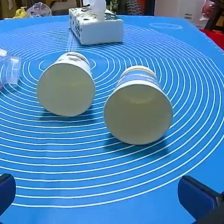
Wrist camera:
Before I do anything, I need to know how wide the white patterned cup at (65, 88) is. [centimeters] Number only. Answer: 6.8
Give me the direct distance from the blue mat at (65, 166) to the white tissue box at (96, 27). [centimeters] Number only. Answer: 32.2
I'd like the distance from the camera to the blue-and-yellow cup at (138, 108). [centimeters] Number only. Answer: 23.8
